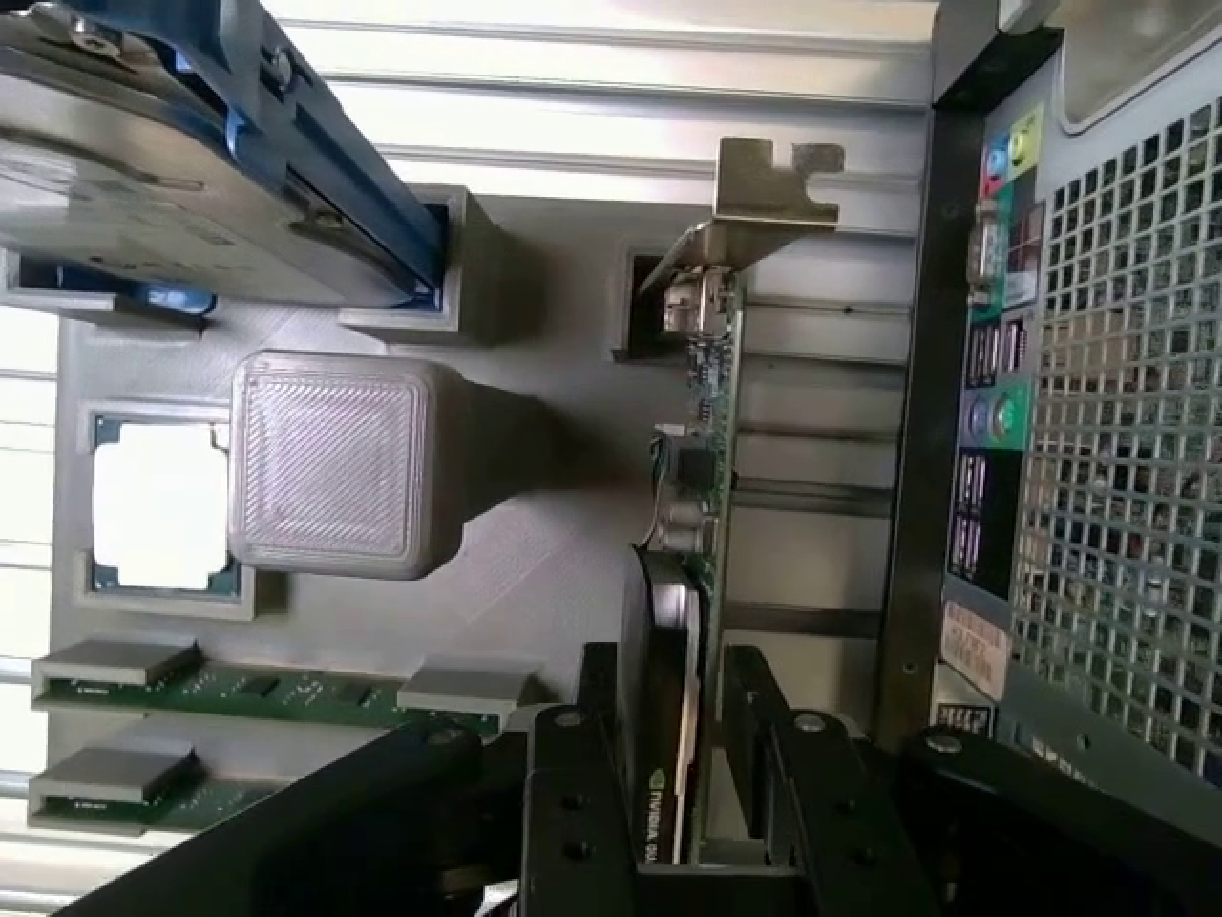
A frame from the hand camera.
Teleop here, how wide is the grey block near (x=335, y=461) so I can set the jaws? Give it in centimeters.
3.0 centimeters
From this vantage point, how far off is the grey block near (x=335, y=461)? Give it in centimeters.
9.5 centimeters
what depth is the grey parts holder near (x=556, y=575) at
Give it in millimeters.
238 millimeters
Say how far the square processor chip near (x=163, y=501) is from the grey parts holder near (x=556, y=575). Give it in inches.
4.9 inches
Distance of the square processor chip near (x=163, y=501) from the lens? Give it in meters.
0.230 meters
